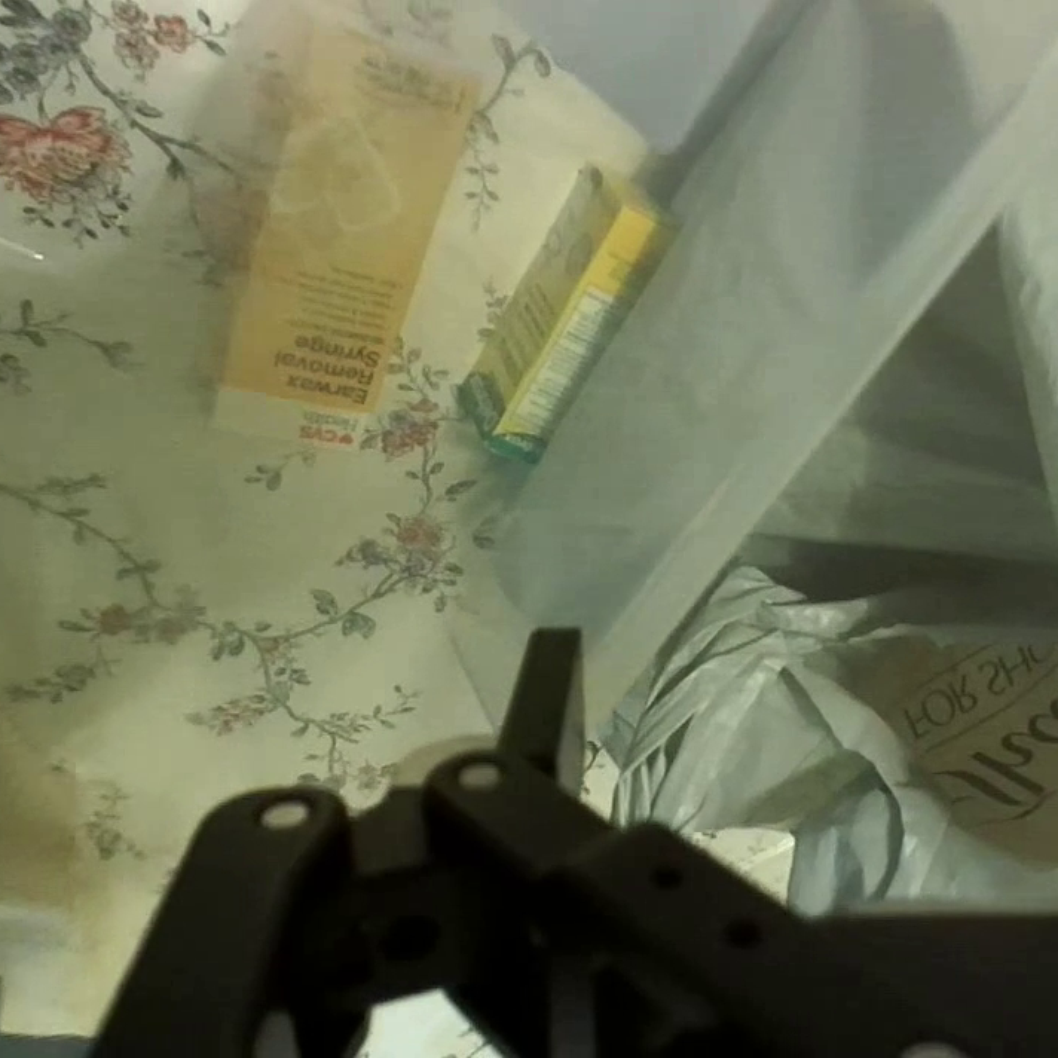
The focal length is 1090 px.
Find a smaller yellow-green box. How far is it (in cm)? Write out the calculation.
Position in the image: (607, 238)
Edge pixels: (489, 444), (635, 187)
Apparent span = √((635 − 489)² + (444 − 187)²) = 296 px
Actual span ≈ 10.6 cm
Distance = focal length × actual span ÷ apparent span = 1090 × 10.6 ÷ 296 = 39.0 cm
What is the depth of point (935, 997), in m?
0.09
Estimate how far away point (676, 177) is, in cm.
40.6
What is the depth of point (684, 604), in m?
0.16
